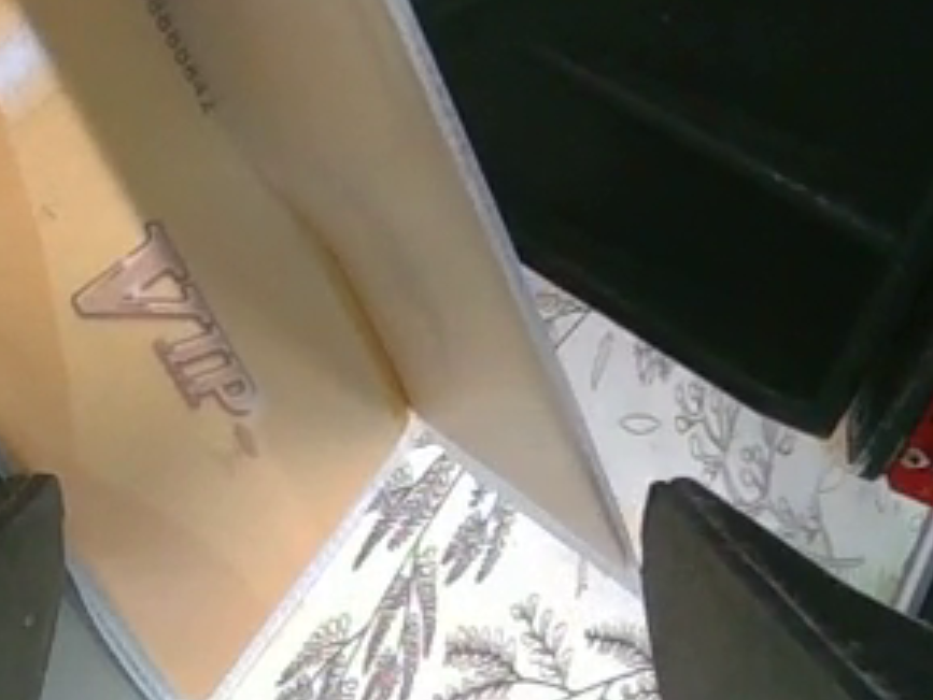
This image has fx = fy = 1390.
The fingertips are 1.5 in off the table.
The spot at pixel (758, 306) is 2.6 in above the table.
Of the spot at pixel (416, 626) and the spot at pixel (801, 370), the spot at pixel (416, 626) is lower.
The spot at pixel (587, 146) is 1.9 in above the table.
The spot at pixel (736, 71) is 2.6 in above the table.
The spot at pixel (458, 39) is 1.4 in above the table.
